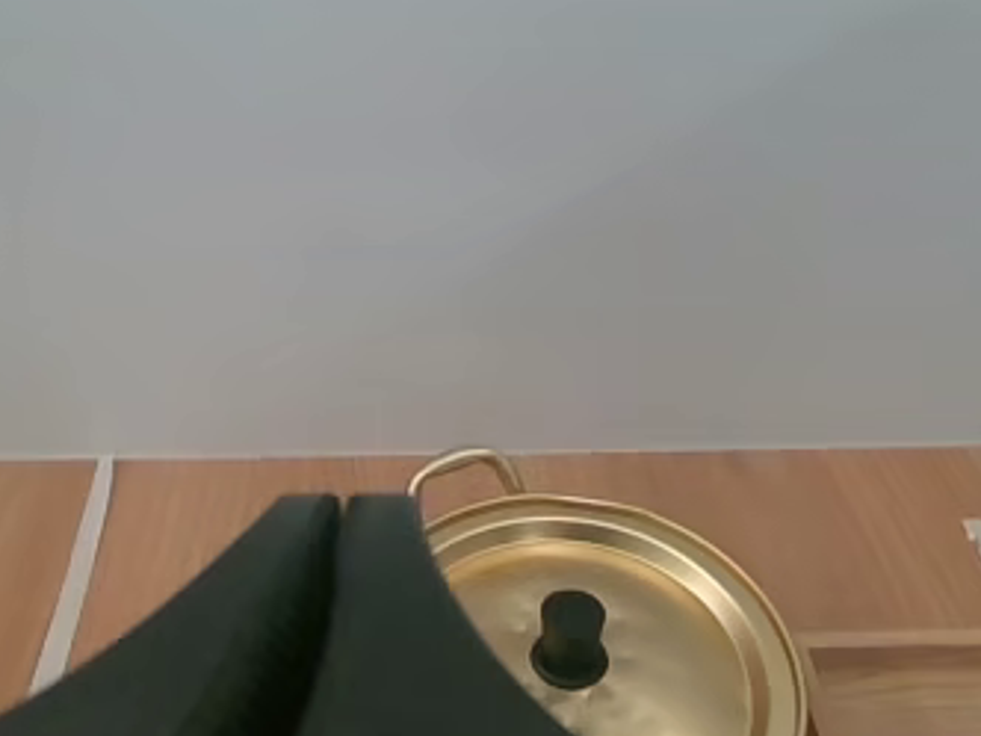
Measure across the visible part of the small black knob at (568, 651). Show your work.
Physical span ≈ 3.1 cm
Edges: (568, 592), (568, 687)
Span in pixels = 687 − 592 = 95 px
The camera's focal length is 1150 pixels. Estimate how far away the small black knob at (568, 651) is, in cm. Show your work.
Depth = focal length × physical span ÷ span in pixels = 1150 × 3.1 ÷ 95 = 37.5 cm
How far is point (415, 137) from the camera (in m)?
0.545
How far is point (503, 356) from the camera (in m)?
0.617
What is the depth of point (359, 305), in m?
0.595
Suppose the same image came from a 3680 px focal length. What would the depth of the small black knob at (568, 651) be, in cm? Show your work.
Depth = focal length × physical span ÷ span in pixels = 3680 × 3.1 ÷ 95 = 120.1 cm
